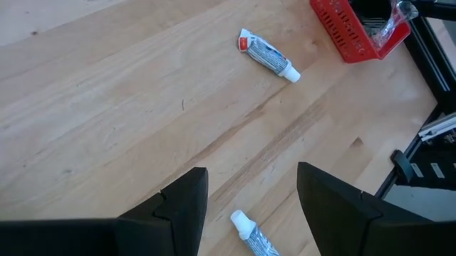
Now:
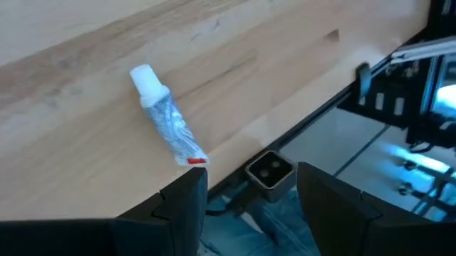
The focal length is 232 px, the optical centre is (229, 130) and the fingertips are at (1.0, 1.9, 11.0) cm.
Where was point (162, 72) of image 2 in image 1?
[247, 210]
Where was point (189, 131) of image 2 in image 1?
[274, 249]
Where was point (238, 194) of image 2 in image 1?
out of view
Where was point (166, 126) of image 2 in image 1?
[260, 250]
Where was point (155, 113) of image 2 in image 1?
[251, 242]
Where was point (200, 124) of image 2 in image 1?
[281, 239]
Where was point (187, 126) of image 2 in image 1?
[272, 245]
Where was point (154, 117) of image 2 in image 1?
[251, 245]
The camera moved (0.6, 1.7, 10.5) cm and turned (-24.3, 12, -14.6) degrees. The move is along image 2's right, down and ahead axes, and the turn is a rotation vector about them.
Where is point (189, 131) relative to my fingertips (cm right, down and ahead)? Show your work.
Same point in image 1: (274, 249)
Lens distortion: small
With the camera's turn undone = (274, 249) rotated by (24.3, -12, 14.6) degrees = (207, 142)
Disparity in x = 207 - 189 = 18 px
Pixels from centre = 207 - 229 = -22 px
Depth = (focal length * move right - pixels from centre * move ahead) / disparity = (232 * 0.6 - (-22) * 10.5) / 18 = (139.2 - (-231)) / 18 = 370.2 / 18 = 20.6 cm
Right of the camera = (x - centre x) * depth / focal length = (189 - 229) * 20.6 / 232 = -3.6 cm
Down from the camera = (y - centre y) * depth / focal length = (131 - 130) * 20.6 / 232 = 0.1 cm
Offset = (right, down, depth) - fingertips = (-3.6, 0.1, 20.6) - (1.0, 1.9, 11.0) = (-4.6, -1.8, 9.6) cm
Between the fingers? no
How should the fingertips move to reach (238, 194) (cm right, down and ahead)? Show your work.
Same point in image 1: out of view, so can't triangulate
Depth by eye ≈ 26.2 cm
Right of the camera = (x - centre x) * depth / focal length = (238 - 229) * 26.2 / 232 = 1.0 cm
Down from the camera = (y - centre y) * depth / focal length = (194 - 130) * 26.2 / 232 = 7.2 cm
Offset = (right, down, depth) - fingertips = (1.0, 7.2, 26.2) - (1.0, 1.9, 11.0) = (0.0, 5.3, 15.2) cm
Between the fingers? no
